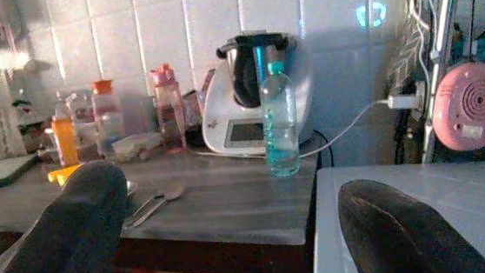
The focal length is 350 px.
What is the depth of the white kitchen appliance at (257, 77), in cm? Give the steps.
Actual size ≈ 28.4 cm
Edges: (257, 34), (257, 153)
Size in pixels = 153 - 34 = 119 px
Distance = focal length · actual size / size in pixels = 350 · 28.4 / 119 = 83.5 cm
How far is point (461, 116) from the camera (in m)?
0.584
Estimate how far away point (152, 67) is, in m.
1.219
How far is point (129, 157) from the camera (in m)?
0.986
